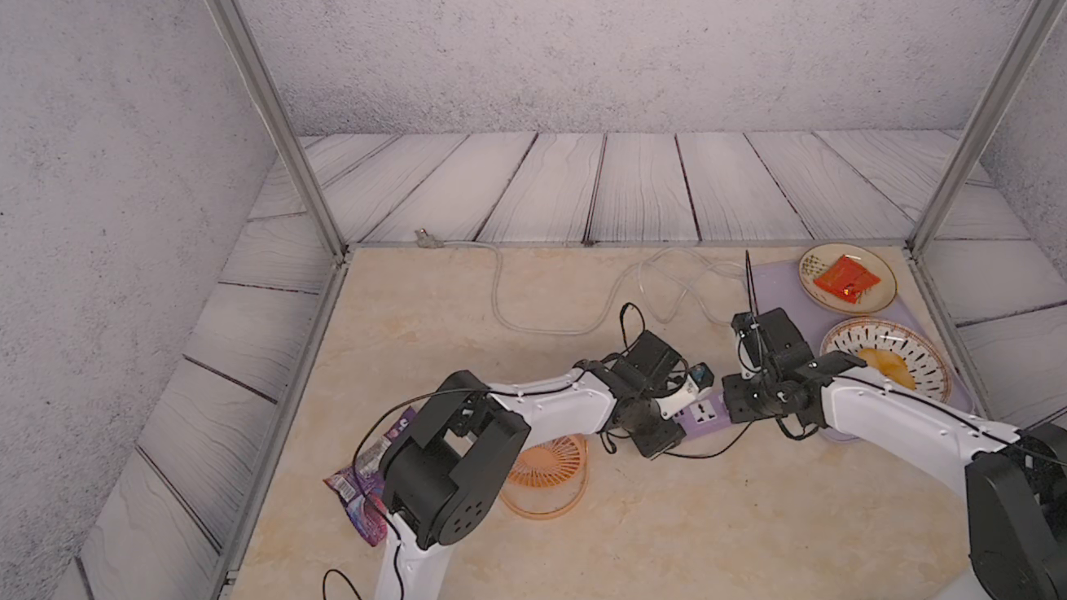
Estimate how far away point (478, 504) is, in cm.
53.9
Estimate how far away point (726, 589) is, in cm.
82.0
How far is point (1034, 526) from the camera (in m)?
0.454
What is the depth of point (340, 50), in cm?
96.1
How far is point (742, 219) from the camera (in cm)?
122.8
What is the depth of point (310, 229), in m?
1.187
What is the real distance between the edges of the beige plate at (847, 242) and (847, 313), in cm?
15.7
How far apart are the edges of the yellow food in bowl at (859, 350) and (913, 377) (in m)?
0.094
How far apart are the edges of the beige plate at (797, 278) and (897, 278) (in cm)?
18.0
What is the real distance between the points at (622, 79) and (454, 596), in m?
0.811
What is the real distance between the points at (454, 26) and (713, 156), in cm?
48.5
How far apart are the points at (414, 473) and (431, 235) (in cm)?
78.6
